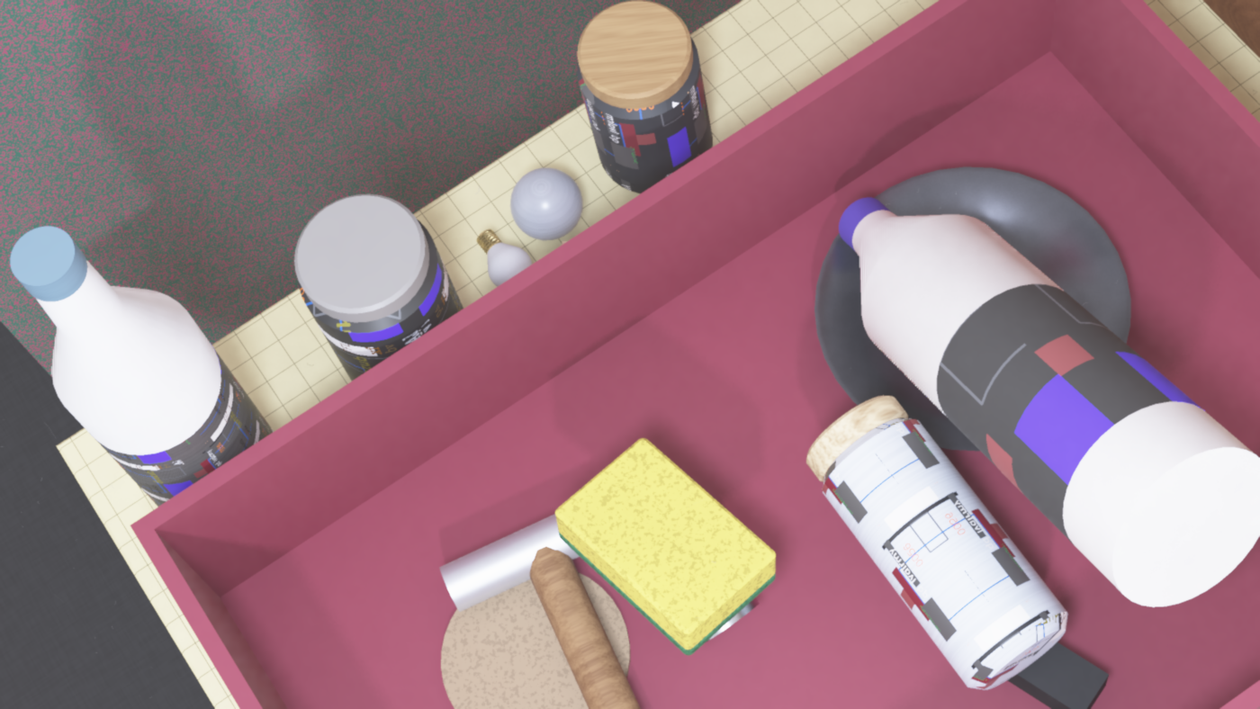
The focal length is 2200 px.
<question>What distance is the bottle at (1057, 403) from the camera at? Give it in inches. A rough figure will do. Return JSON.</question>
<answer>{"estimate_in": 41}</answer>
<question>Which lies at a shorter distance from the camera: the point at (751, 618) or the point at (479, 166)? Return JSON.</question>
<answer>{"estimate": "point at (751, 618)"}</answer>
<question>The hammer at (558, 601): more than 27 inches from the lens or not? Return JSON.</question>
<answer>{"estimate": true}</answer>
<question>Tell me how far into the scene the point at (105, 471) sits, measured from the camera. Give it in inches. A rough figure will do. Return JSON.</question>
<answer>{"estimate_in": 50}</answer>
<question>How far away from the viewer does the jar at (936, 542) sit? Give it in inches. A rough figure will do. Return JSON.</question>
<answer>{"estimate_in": 44}</answer>
